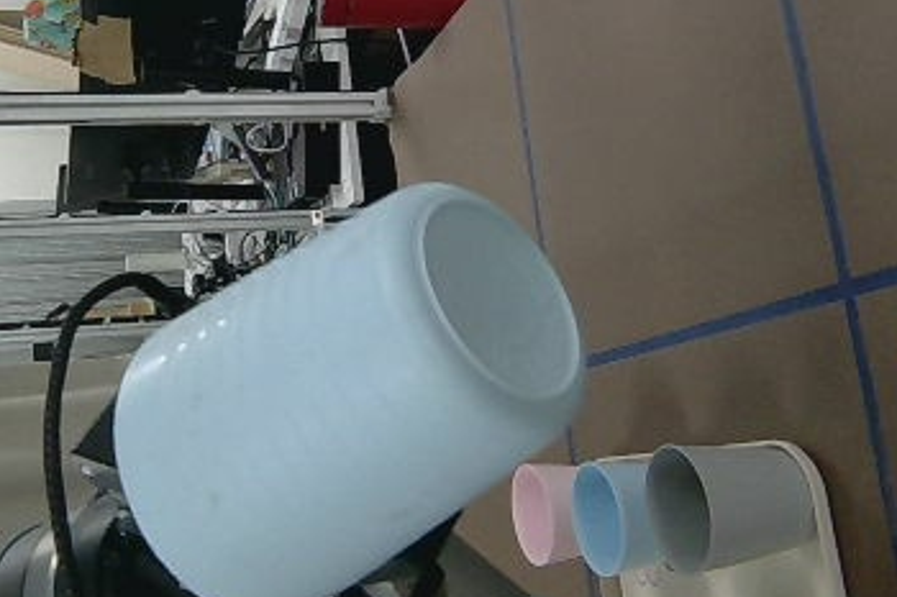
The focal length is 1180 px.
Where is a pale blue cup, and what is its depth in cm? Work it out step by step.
Location: (608, 500)
Edges: (606, 459), (622, 573)
Size in pixels = sqrt((622 - 606)**2 + (573 - 459)**2) = 115 px
Real size ~ 7.4 cm
Depth = focal length * real size / size in pixels = 1180 * 7.4 / 115 = 75.9 cm
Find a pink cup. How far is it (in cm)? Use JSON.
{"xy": [544, 526], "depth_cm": 90.1}
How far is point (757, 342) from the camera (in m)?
0.77
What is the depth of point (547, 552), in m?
0.90
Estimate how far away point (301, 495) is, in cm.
31.7
